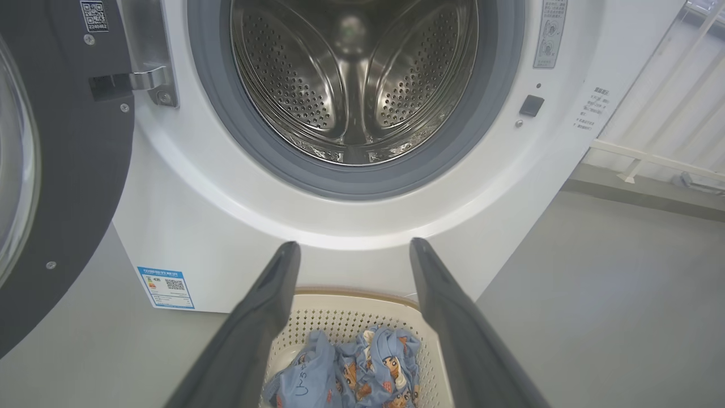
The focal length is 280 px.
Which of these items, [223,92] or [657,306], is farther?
[657,306]

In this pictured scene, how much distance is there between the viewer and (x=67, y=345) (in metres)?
0.412

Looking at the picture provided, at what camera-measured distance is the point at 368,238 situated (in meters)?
0.409

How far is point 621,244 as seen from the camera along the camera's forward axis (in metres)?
0.991

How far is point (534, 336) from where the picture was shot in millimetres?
601

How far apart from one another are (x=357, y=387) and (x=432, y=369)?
4.63 inches

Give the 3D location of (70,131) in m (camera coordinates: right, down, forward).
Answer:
(-0.210, -0.049, 0.192)

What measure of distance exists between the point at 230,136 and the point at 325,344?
326 mm

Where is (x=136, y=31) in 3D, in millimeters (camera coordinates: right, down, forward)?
(-184, -138, 219)

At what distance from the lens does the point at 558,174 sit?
1.132 ft

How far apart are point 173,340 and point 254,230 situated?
0.890 ft

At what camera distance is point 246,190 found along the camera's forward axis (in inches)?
13.76

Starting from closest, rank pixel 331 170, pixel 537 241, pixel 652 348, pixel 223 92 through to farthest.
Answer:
pixel 223 92 → pixel 331 170 → pixel 652 348 → pixel 537 241

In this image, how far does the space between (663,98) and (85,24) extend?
1.663 m

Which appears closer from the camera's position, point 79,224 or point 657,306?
point 79,224

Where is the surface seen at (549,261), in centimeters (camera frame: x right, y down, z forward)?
(56.7, 18.8, 83.0)

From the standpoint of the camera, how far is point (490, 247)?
0.419m

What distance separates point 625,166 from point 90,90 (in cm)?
175.3

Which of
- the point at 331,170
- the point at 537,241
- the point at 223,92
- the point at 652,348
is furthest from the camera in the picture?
the point at 537,241

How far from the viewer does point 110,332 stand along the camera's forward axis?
442 millimetres

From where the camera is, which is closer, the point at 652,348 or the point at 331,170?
the point at 331,170

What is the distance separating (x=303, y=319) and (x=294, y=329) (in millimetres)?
25

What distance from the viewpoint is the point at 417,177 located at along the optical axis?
13.93 inches
